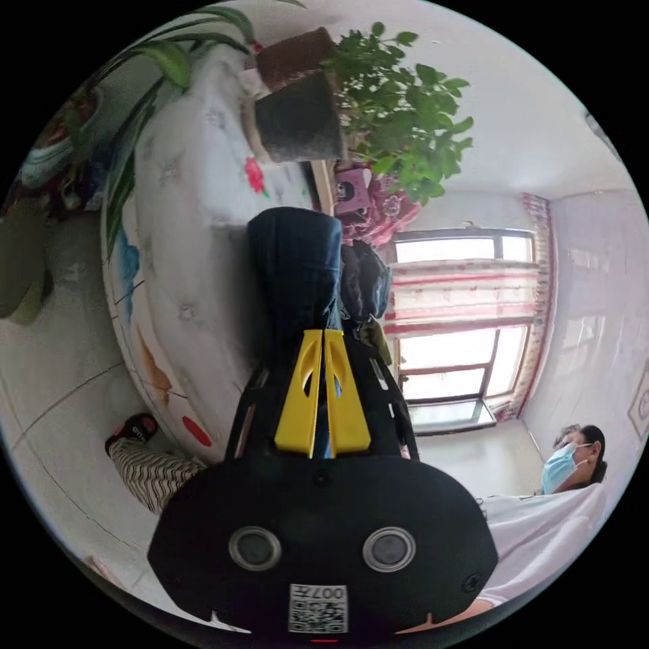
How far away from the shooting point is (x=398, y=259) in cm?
193.1

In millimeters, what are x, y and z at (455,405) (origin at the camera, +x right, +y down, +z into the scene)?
(2159, 1276, 2633)

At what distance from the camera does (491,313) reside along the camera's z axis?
1.685 metres

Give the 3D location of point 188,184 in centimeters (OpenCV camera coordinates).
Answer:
(-19.8, -20.7, 18.0)

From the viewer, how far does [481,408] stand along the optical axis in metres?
2.328

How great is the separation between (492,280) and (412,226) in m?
1.046

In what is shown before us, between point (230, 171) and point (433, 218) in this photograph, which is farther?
point (433, 218)

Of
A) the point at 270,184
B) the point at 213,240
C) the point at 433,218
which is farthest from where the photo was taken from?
the point at 433,218

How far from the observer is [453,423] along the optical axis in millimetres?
2450

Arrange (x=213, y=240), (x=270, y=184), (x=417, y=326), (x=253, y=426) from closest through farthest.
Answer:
1. (x=253, y=426)
2. (x=213, y=240)
3. (x=270, y=184)
4. (x=417, y=326)

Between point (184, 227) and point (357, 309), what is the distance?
34.17 inches

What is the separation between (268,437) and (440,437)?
11.068 feet

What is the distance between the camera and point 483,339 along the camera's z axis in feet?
6.751

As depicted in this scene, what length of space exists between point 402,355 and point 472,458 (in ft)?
6.245

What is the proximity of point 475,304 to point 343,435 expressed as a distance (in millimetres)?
2355

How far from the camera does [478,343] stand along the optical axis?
2.111 m

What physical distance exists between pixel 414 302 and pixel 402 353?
950mm

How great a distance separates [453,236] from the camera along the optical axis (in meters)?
1.391

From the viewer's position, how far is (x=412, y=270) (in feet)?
6.012

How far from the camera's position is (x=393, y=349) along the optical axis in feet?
8.016

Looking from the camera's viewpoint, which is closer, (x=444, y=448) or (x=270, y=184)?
(x=270, y=184)

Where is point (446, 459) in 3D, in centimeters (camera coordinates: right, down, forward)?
(168.0, 182.8, 198.9)
